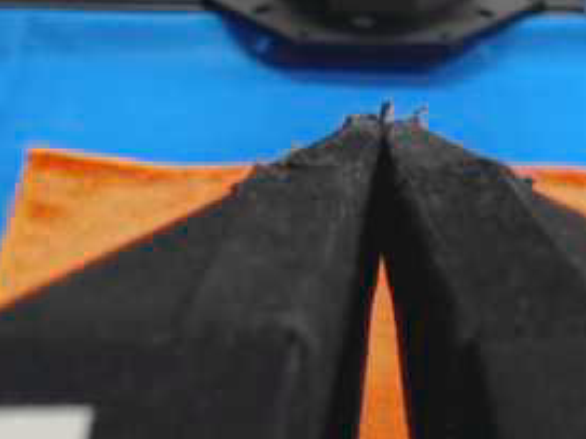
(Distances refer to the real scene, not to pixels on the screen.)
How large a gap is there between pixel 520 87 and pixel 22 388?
2.279 ft

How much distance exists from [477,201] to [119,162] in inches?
22.80

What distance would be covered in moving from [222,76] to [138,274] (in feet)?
2.223

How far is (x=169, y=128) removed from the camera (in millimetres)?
720

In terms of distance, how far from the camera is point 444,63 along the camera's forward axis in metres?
0.773

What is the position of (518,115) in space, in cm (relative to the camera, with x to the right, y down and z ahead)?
(12.0, -5.6, 72.8)

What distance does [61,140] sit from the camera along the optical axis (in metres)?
0.711

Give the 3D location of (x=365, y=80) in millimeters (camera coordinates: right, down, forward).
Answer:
(40, -77, 757)

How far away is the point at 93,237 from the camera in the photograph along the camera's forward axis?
640 millimetres

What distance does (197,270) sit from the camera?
0.092 m

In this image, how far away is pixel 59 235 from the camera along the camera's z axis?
64.2 cm

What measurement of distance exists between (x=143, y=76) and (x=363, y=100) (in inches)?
4.90

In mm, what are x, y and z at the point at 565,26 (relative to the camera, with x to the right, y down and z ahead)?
(162, -114, 805)

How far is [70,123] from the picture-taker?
2.373ft

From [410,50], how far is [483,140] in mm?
87

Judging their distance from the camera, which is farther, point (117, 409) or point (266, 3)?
point (266, 3)

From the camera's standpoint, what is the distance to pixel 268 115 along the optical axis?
73.0cm

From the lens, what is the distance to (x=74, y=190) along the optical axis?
669 millimetres
